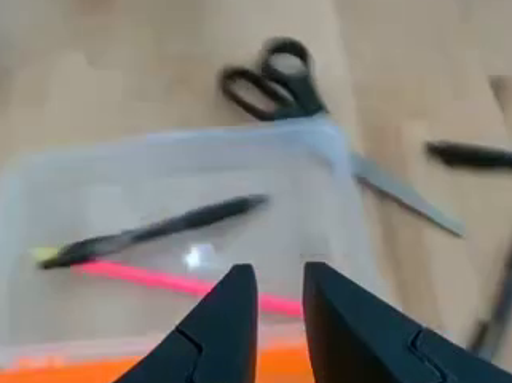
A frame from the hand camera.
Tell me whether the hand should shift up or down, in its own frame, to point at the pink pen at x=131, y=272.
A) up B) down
B

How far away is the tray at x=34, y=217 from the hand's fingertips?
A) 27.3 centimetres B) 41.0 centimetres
A

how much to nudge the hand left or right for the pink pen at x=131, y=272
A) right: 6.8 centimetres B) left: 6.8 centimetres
B

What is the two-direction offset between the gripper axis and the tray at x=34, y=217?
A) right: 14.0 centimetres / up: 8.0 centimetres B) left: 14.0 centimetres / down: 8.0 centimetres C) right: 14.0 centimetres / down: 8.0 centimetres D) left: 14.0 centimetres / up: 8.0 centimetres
B

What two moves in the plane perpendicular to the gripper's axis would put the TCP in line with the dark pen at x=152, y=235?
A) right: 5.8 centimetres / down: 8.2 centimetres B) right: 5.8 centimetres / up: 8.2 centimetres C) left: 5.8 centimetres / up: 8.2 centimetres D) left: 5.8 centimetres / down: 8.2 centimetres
D

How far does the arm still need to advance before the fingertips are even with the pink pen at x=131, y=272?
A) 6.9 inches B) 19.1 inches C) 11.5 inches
A

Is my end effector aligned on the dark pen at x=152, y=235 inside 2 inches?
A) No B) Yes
A

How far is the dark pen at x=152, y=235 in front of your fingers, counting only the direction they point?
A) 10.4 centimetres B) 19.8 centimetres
B

